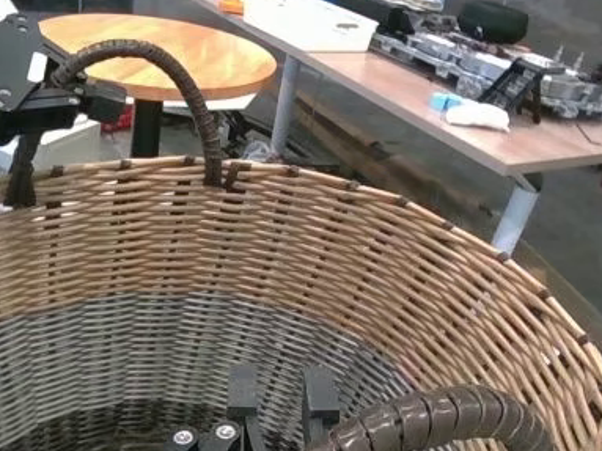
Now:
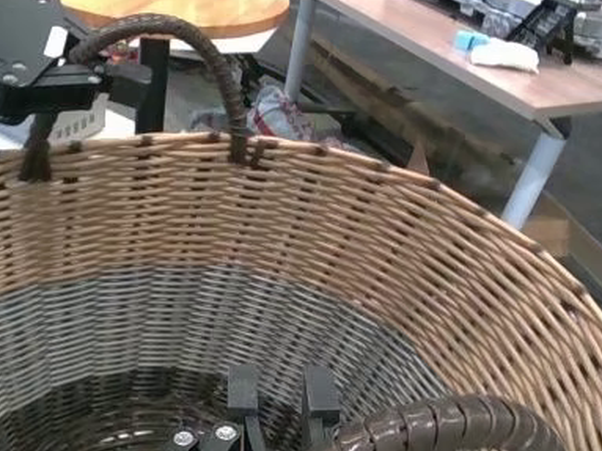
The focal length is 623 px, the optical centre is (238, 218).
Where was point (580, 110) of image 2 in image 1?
[550, 166]
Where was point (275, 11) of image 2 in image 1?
[263, 74]
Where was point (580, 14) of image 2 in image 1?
[546, 78]
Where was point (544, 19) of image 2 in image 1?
[513, 82]
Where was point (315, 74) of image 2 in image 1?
[300, 130]
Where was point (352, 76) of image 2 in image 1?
[336, 130]
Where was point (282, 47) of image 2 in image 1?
[267, 103]
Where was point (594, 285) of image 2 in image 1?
hidden
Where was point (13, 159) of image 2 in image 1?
moved
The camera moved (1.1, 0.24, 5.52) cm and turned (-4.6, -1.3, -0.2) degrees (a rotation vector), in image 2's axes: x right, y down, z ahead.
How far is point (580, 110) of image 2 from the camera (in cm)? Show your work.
Same point in image 1: (550, 166)
Lens distortion: small
Without the rotation = (550, 166) rotated by (4.6, 1.3, 0.2) degrees = (571, 115)
Disparity in x = 571 − 580 = -9 px, too small to triangulate
Estimated depth ≈ 113.8 cm
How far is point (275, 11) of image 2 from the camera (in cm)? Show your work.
Same point in image 1: (263, 74)
Lens distortion: small
Without the rotation = (263, 74) rotated by (4.6, 1.3, 0.2) degrees = (278, 20)
Disparity in y = 20 − 11 = 9 px, too small to triangulate
Estimated depth ≈ 129.6 cm
